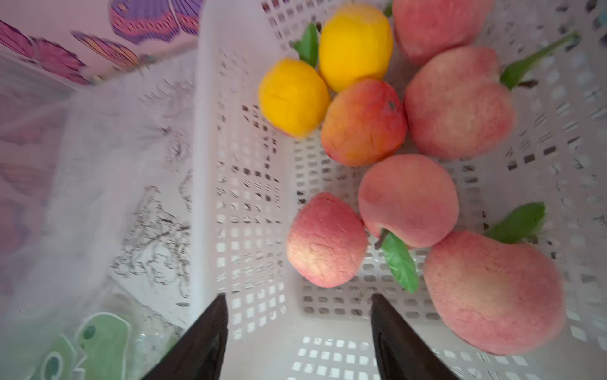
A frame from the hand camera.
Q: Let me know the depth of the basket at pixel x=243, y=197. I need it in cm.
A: Close to 19.0 centimetres.
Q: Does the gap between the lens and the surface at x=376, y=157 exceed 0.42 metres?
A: no
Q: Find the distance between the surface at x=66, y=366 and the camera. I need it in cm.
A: Roughly 33.6 centimetres from the viewpoint.
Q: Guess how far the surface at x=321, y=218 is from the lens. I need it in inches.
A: Depth: 6.6 inches.
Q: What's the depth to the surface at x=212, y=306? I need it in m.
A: It's 0.086 metres away.
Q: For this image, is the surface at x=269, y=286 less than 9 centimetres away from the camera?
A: no
